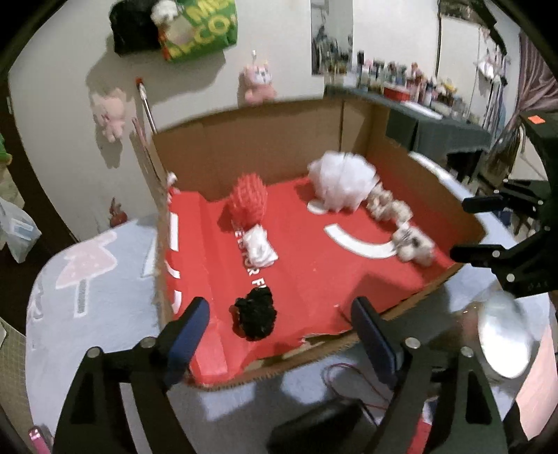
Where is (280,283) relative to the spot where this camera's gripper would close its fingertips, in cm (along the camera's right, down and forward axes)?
(0.1, 0.9, 9.4)

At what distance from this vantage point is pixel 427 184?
25.4 centimetres

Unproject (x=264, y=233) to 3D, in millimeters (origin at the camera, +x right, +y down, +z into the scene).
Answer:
(-18, -11, 253)

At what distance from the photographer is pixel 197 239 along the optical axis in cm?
24.2

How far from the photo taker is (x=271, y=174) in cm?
32.7

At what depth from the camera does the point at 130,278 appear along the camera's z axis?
23.2cm

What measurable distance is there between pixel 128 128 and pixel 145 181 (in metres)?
0.336

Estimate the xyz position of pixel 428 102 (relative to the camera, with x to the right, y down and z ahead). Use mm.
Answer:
(916, -860, 867)

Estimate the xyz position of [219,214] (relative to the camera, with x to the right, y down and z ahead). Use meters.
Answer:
(-0.087, -0.040, 0.301)

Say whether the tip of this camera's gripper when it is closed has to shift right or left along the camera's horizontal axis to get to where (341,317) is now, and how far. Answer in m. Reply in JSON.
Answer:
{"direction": "right", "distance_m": 0.060}

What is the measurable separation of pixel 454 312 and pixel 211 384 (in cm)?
26.8

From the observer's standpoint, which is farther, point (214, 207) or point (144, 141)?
point (144, 141)

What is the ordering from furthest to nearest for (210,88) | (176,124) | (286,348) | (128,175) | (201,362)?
(128,175)
(210,88)
(176,124)
(286,348)
(201,362)

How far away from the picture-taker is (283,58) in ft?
2.678

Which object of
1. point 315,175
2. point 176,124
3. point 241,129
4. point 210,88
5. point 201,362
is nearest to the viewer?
point 201,362

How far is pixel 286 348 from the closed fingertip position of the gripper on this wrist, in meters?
0.073

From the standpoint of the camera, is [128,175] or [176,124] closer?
[176,124]

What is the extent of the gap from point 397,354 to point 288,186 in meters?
0.304

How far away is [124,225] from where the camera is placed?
0.302 m

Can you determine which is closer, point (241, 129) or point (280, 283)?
point (280, 283)

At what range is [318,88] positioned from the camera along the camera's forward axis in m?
1.010

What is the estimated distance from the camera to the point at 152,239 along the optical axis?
0.277 metres

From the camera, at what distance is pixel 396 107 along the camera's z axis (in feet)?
2.230

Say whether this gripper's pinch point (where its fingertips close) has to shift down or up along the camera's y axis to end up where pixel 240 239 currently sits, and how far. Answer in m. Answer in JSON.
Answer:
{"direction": "up", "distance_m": 0.038}

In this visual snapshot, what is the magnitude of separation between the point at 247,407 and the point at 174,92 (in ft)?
3.810

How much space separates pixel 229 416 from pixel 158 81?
1180mm

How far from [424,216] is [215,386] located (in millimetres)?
332
